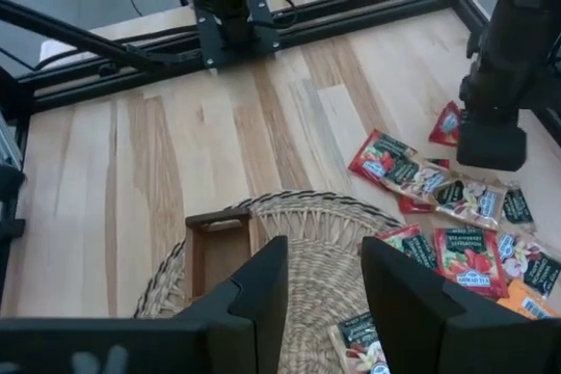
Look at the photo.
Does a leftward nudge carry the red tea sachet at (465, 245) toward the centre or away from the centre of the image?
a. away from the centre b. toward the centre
b.
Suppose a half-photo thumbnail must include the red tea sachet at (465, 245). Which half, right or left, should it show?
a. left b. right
b.
